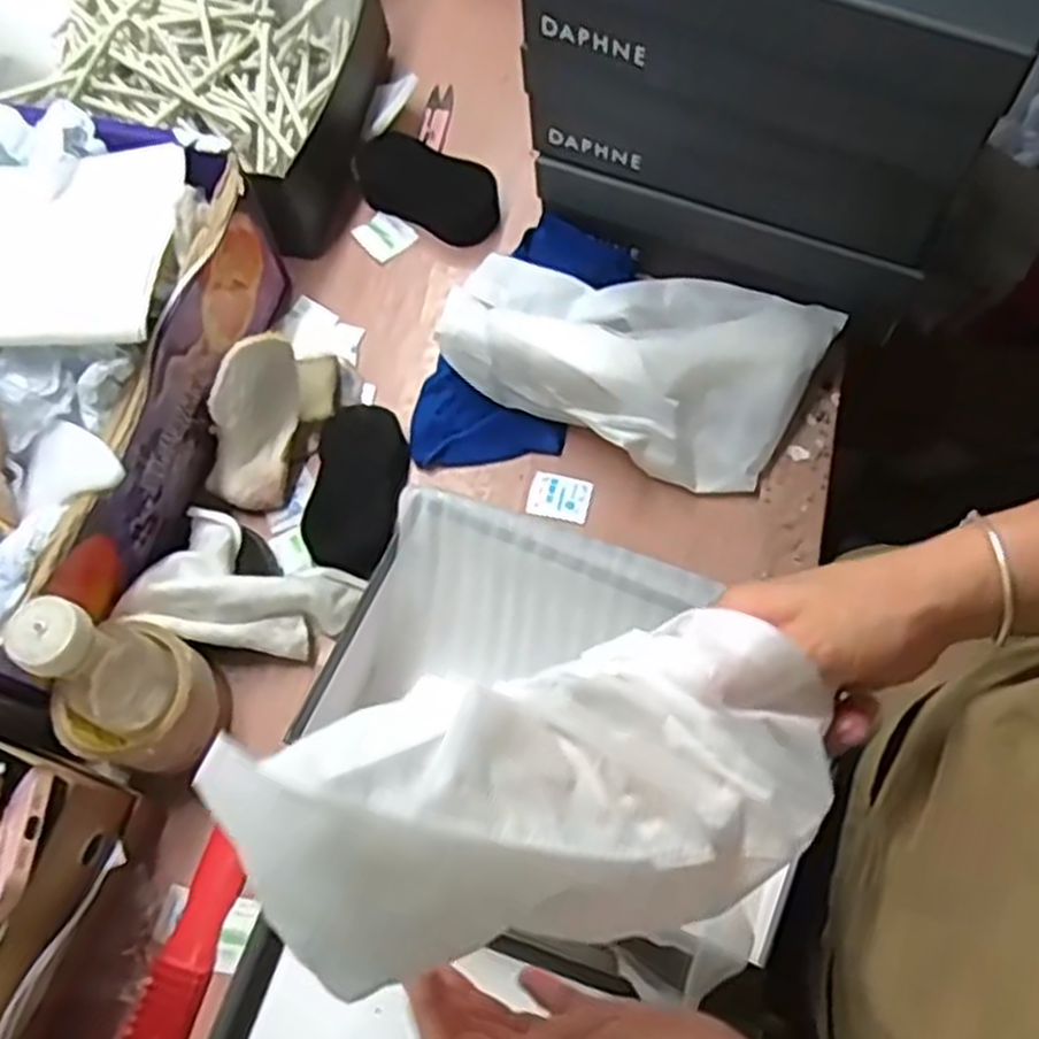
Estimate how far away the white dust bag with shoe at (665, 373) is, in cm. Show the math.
Edges: (439, 321), (796, 411)
Real size across the view: about 27.7 cm
Apparent size = sqrt((796 - 439)^2 + (411 - 321)^2) = 368 px
Focal length: about 900 px
Depth = focal length * real size / apparent size = 900 * 27.7 / 368 = 67.7 cm
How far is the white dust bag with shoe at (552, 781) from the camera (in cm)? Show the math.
Edges: (242, 866), (830, 717)
Real size across the view: about 20.5 cm
Apparent size = sqrt((830 - 242)^2 + (866 - 717)^2) = 607 px
Depth = focal length * real size / apparent size = 900 * 20.5 / 607 = 30.4 cm
